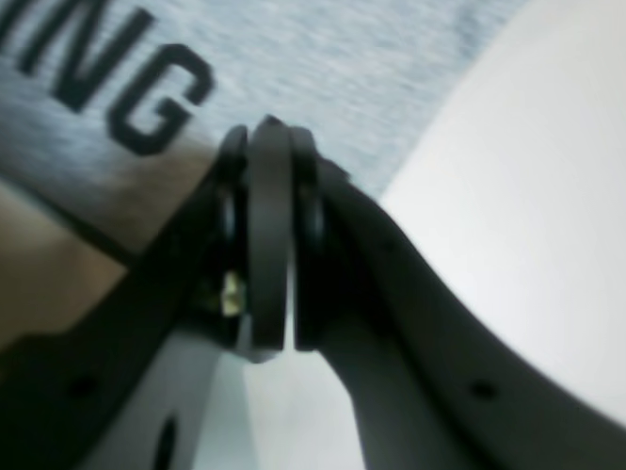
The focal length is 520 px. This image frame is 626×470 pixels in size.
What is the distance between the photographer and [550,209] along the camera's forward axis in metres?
0.188

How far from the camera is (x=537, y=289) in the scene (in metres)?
0.186

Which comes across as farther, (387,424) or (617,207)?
(617,207)

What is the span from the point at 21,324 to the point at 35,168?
51 millimetres

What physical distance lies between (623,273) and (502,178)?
0.179ft

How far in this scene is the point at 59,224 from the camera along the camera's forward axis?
16.7 centimetres

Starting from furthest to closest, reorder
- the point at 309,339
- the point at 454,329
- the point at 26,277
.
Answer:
the point at 26,277
the point at 309,339
the point at 454,329

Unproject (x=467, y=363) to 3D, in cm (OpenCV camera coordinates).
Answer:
(1.8, 1.5, 6.3)

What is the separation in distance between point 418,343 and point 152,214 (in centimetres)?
12.2

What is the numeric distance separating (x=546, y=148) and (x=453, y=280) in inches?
2.31

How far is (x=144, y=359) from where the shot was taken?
0.200 ft

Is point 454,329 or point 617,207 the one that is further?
point 617,207

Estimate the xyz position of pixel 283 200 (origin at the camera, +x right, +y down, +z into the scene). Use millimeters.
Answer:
(-5, -6, 90)

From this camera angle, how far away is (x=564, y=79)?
19.0 cm

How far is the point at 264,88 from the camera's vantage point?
0.562ft

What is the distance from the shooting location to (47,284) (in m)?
0.166

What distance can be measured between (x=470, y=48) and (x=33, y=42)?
0.492 feet

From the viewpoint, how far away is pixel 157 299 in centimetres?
7.1

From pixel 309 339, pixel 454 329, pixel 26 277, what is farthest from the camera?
pixel 26 277

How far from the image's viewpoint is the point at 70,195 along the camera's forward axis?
164mm

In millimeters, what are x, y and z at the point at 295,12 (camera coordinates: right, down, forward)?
(-6, -77, 174)

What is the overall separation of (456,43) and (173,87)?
10.0 cm

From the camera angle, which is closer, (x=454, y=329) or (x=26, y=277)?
(x=454, y=329)
